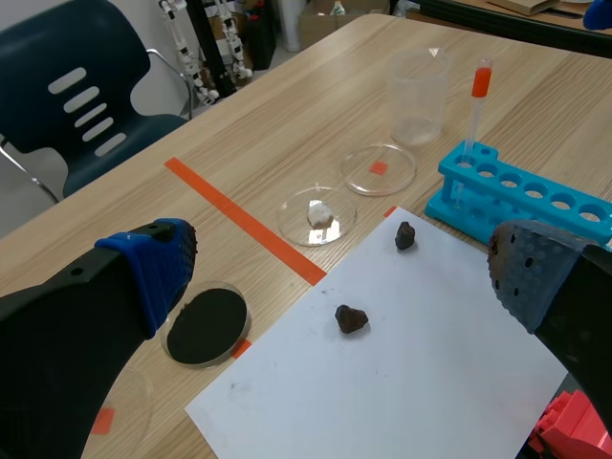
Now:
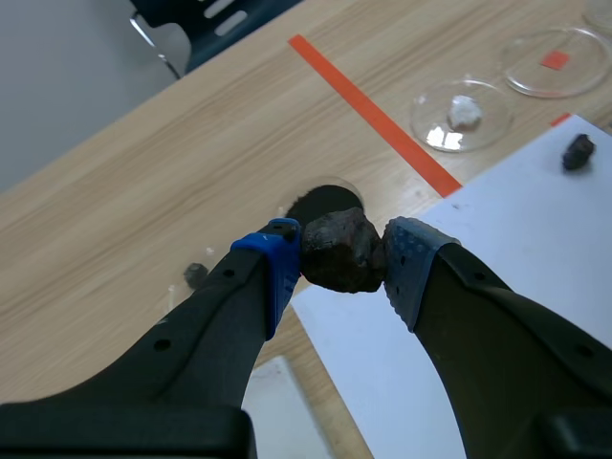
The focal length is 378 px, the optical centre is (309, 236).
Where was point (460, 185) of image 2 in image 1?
[325, 273]
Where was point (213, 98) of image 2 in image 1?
[93, 219]
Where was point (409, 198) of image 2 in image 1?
[285, 289]
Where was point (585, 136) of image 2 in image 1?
[406, 222]
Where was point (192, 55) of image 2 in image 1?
[70, 176]
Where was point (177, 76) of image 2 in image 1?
[55, 199]
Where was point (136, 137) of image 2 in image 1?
[6, 266]
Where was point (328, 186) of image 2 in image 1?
[212, 290]
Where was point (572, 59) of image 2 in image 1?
[390, 167]
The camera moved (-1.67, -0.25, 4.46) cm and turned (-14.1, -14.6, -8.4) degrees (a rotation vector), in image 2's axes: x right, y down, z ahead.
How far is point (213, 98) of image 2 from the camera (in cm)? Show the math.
In image 1: (93, 219)
Lens distortion: small
Corrected for the turn = (93, 219) rotated by (14.1, 14.6, 8.4) degrees = (211, 106)
Parallax in y = 106 - 98 = 8 px, too small to triangulate
Estimated depth ≈ 48.8 cm
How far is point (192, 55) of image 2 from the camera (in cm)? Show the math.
In image 1: (70, 176)
Lens distortion: small
Corrected for the turn = (70, 176) rotated by (14.1, 14.6, 8.4) degrees = (193, 61)
Parallax in y = 61 - 55 = 6 px, too small to triangulate
Estimated depth ≈ 109.7 cm
